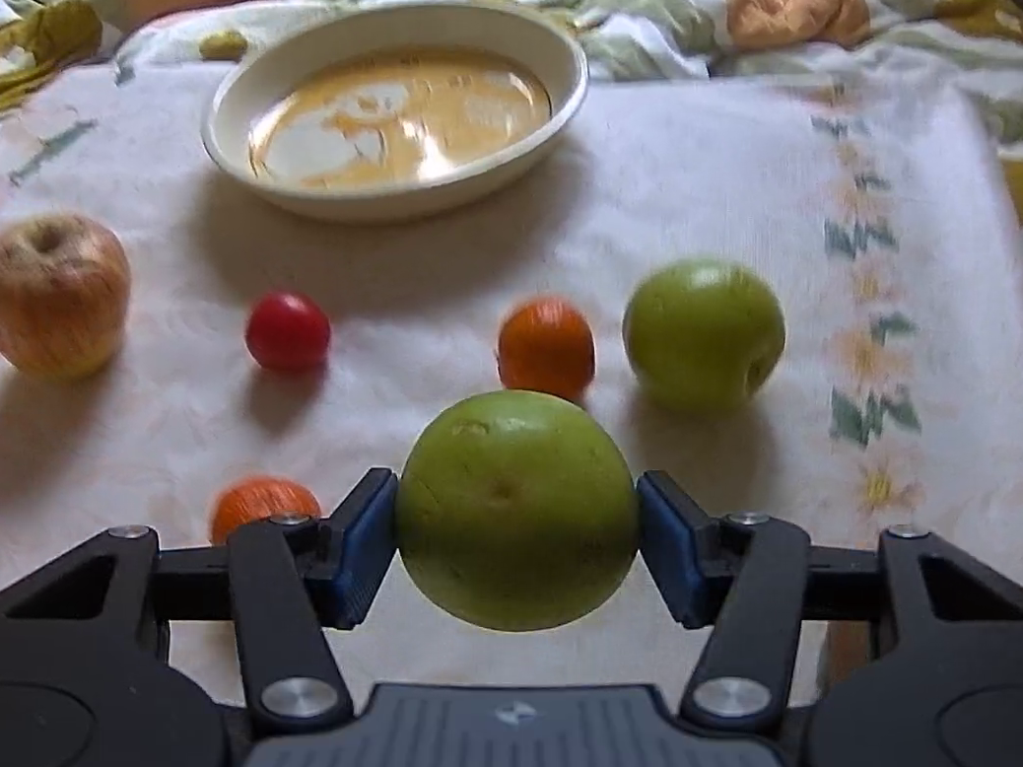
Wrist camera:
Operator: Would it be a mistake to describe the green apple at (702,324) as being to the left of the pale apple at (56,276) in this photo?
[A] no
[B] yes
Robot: B
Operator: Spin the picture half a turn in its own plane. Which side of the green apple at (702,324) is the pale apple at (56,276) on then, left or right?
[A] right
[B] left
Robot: A
